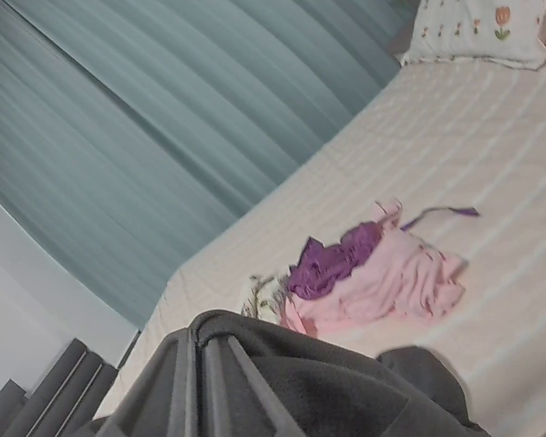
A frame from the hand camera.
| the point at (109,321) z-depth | 2.31 m |
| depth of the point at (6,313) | 1.67 m |
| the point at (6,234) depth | 1.82 m |
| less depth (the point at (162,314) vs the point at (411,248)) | the point at (411,248) |
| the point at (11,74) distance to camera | 1.29 m |
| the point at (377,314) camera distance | 0.45 m |
